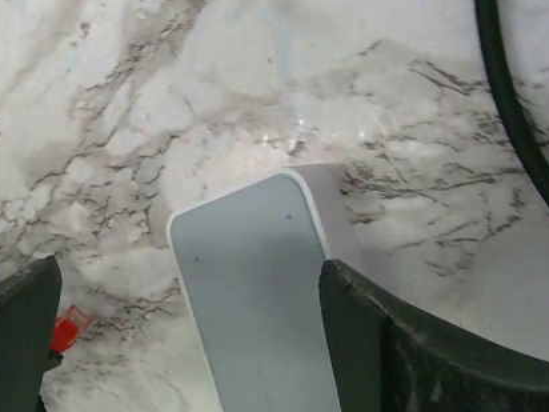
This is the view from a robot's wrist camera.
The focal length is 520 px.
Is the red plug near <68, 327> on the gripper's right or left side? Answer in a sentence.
Relative to the end effector, the red plug near <68, 327> falls on the left.
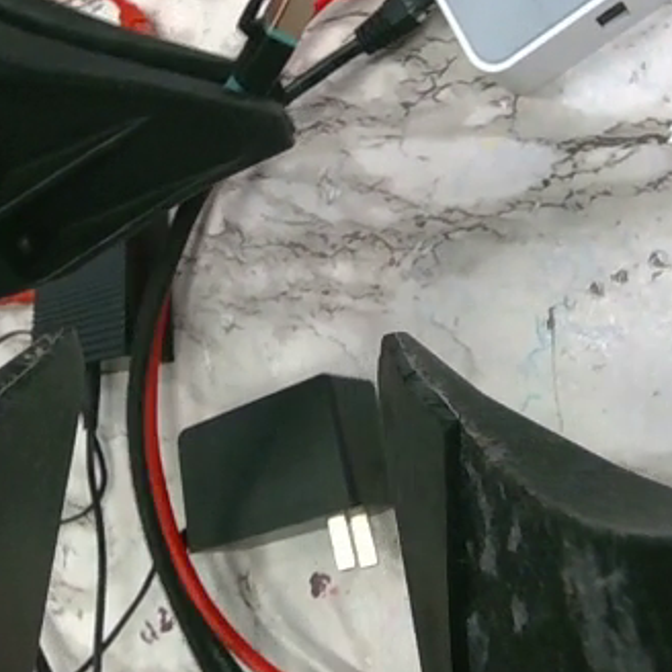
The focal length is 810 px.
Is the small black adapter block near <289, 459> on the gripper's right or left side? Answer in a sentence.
Relative to the end effector, the small black adapter block near <289, 459> falls on the right.
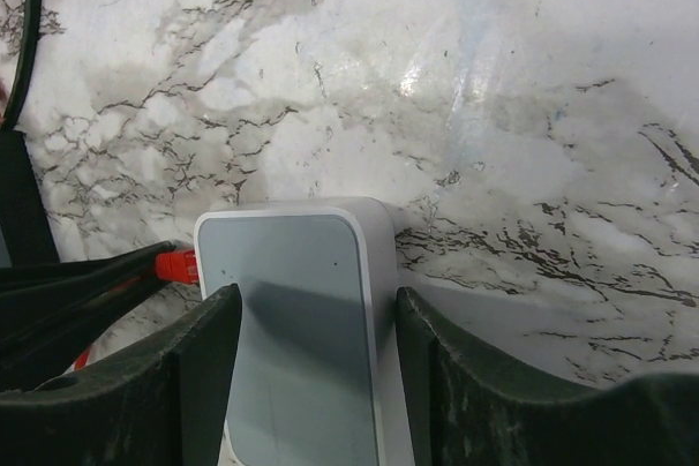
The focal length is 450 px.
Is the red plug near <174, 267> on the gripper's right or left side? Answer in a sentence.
Relative to the end effector, the red plug near <174, 267> falls on the left.
